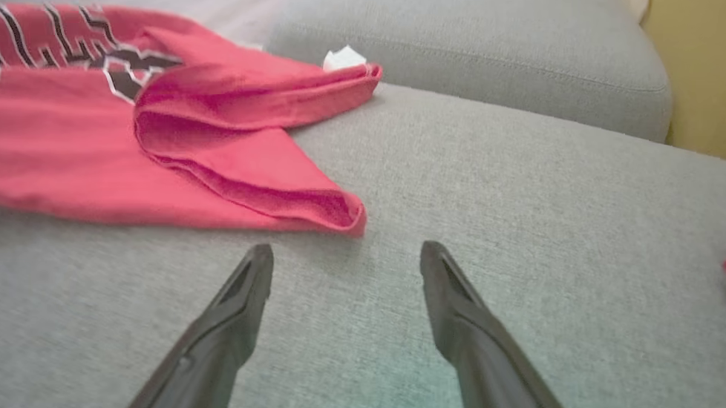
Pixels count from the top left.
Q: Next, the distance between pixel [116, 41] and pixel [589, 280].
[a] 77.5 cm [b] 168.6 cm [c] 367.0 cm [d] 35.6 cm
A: [d]
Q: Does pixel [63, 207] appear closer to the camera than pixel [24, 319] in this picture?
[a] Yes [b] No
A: [b]
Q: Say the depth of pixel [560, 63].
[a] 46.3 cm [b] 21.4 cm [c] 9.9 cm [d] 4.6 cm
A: [a]
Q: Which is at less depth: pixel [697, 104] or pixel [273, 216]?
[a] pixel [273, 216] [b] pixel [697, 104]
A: [a]
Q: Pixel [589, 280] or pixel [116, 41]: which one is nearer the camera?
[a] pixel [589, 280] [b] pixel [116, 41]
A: [a]
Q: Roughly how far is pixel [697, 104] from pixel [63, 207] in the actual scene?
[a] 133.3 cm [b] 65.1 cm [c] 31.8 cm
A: [b]
